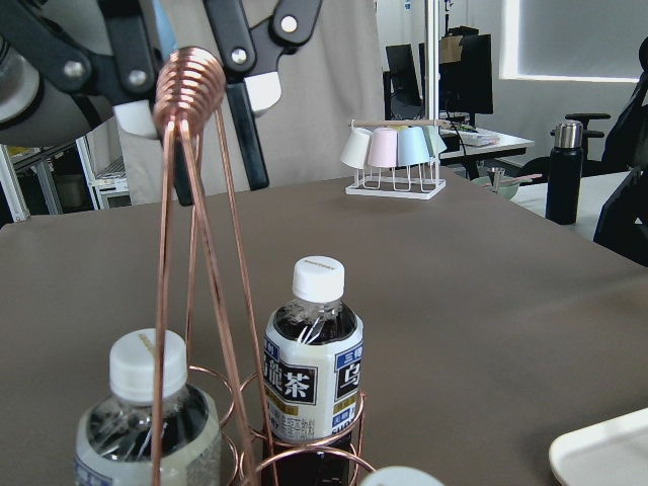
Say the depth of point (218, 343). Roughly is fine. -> About 61 cm.
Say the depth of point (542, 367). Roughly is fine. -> About 51 cm.
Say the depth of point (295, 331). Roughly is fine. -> About 27 cm.
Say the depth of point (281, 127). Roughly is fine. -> About 191 cm.
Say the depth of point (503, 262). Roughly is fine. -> About 75 cm.
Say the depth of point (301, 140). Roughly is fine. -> About 194 cm.
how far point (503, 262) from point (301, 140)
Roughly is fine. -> 133 cm or so.
